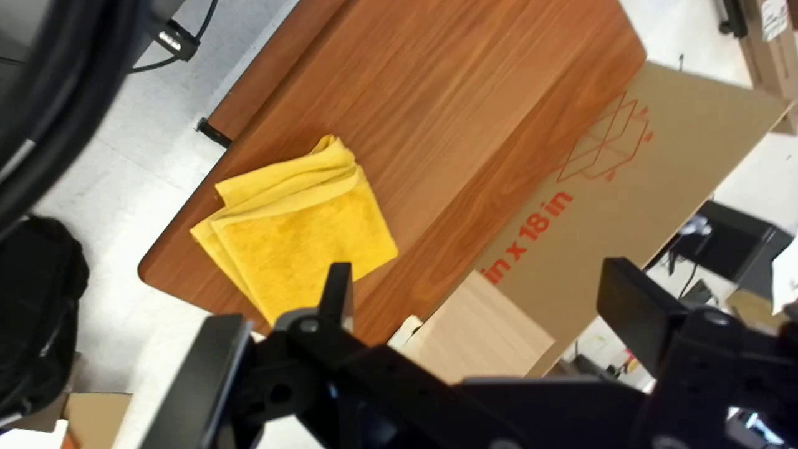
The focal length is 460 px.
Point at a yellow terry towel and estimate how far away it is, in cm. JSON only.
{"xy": [297, 222], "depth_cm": 46.8}
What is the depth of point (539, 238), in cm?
58.0
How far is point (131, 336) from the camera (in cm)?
122.6
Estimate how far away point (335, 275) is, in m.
0.143
